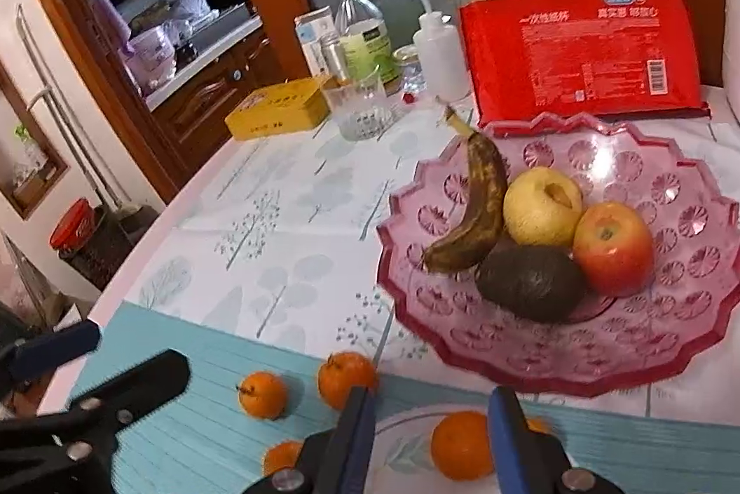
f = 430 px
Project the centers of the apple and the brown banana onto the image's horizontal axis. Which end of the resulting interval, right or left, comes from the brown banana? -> left
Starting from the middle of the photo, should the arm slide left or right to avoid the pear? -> left
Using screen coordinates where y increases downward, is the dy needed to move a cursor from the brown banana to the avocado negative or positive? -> positive
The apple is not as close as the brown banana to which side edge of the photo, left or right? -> left
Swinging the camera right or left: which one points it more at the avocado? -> right
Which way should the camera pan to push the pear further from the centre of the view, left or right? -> left
